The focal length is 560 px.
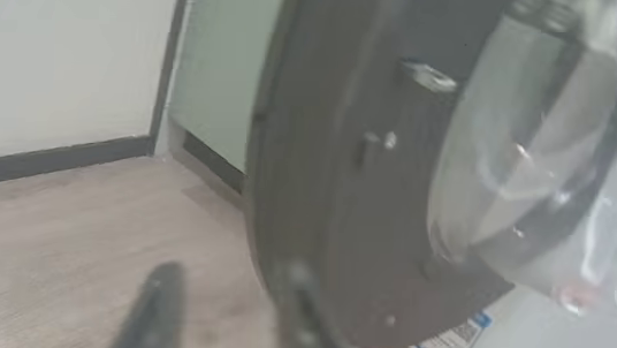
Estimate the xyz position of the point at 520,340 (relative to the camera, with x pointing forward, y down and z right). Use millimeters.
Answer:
(720, 211, 269)

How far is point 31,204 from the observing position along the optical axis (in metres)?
0.891

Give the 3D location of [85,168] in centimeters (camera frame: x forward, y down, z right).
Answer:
(103.9, -1.2, -42.0)

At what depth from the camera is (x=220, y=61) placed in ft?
3.278

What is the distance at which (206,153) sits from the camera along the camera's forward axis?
115.0 centimetres

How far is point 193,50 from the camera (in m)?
1.041

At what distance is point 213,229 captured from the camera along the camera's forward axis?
996mm

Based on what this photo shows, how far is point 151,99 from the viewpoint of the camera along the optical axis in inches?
43.23

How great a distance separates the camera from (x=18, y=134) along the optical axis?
0.915m

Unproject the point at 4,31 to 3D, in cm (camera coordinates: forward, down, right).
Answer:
(81.1, -21.0, -44.4)

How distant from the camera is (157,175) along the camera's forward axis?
3.615ft

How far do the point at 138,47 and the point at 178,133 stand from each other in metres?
0.208

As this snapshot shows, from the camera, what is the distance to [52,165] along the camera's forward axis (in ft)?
3.243
